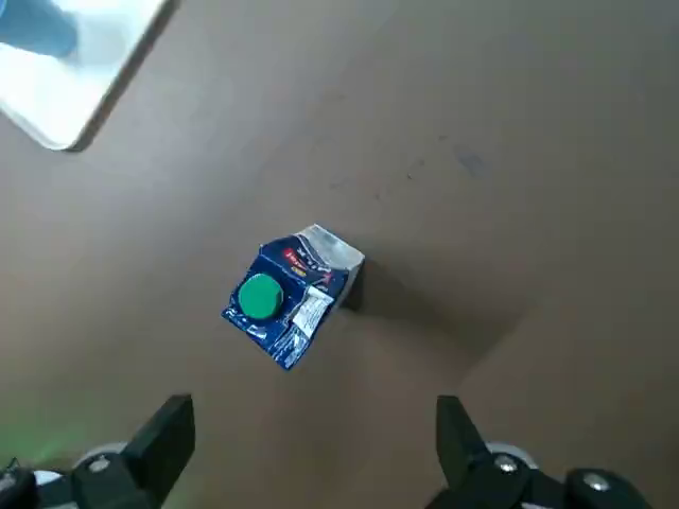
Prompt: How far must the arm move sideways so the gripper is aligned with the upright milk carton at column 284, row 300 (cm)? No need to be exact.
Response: left: 3

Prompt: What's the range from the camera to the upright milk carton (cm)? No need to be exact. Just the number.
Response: 31

